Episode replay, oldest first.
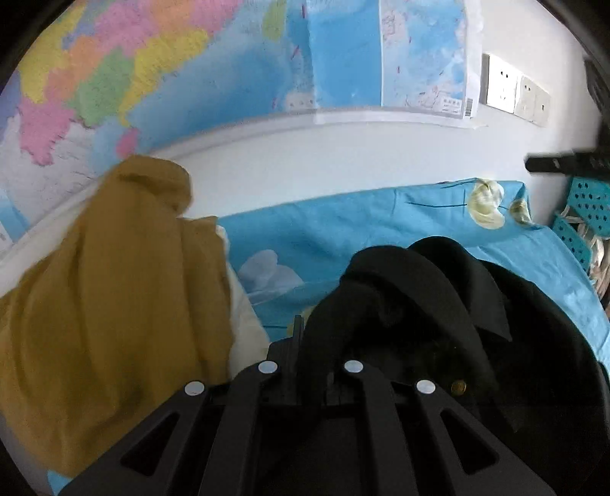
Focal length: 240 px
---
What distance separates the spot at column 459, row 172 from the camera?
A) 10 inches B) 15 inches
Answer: A
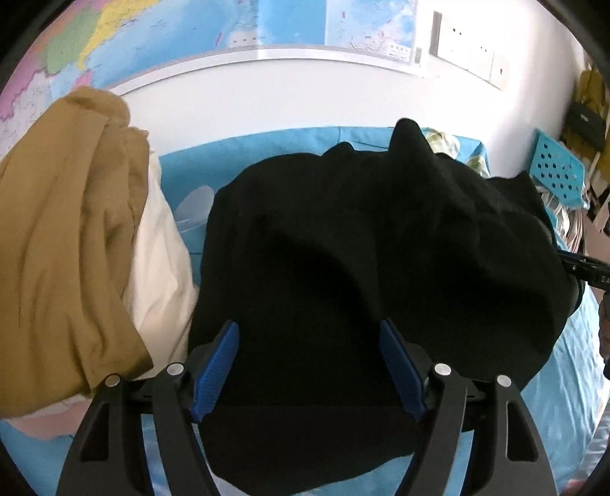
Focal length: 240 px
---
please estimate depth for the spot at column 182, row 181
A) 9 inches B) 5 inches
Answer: A
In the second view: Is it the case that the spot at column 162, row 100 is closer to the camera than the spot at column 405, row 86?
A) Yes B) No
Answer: A
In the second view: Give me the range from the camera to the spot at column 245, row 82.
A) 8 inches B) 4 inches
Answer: A
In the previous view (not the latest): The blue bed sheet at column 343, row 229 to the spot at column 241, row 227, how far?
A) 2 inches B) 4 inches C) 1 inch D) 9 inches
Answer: B
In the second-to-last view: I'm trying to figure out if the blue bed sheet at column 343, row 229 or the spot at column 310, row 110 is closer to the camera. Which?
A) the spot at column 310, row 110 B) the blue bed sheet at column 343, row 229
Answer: A
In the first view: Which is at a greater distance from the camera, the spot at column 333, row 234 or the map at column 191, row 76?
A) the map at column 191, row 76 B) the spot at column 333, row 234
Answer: B
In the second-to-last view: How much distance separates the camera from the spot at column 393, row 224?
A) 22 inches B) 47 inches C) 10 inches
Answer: C
